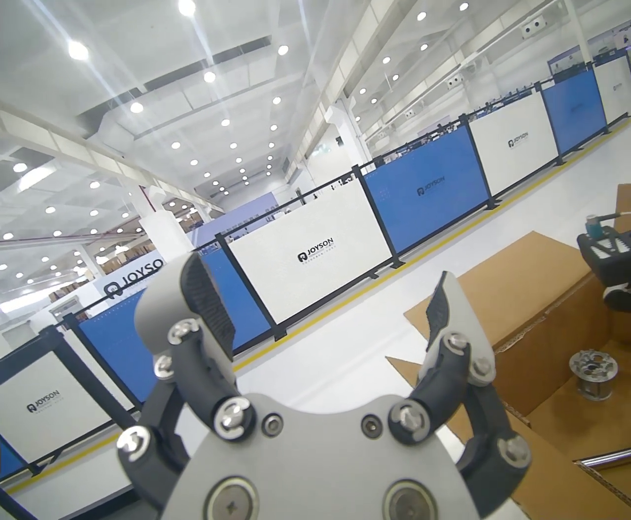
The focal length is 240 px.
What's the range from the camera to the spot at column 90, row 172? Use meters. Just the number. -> 7.94
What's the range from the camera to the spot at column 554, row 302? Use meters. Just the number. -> 0.32
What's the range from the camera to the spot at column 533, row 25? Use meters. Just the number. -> 7.02
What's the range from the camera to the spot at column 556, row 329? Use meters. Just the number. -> 0.32
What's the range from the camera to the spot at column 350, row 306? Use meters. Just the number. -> 2.30
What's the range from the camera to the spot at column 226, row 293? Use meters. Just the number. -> 2.26
